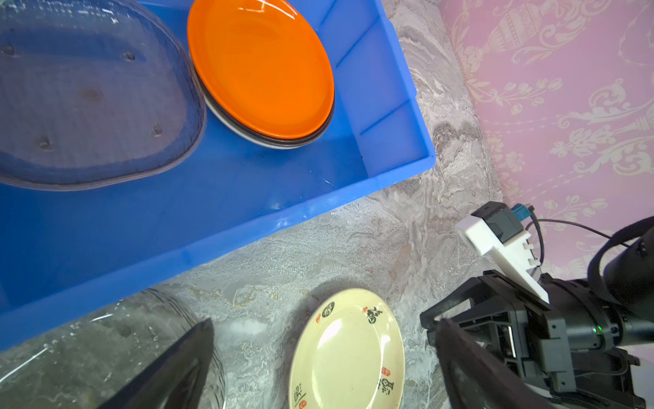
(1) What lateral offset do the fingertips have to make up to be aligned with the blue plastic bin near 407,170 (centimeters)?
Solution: Maybe 8.2 cm to the right.
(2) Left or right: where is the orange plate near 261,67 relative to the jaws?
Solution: That's left.
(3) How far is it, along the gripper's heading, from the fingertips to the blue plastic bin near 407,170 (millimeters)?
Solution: 153 mm ahead.
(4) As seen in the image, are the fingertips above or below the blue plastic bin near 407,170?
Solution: In the image, the fingertips are below the blue plastic bin near 407,170.
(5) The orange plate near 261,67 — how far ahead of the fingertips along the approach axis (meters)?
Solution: Roughly 0.207 m ahead of the tips.
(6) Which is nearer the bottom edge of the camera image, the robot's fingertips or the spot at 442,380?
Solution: The spot at 442,380 is closer to the bottom edge than the robot's fingertips.
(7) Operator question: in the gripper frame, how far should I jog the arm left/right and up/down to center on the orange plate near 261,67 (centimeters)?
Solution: You'd move 6.5 cm to the left and 9.6 cm up.
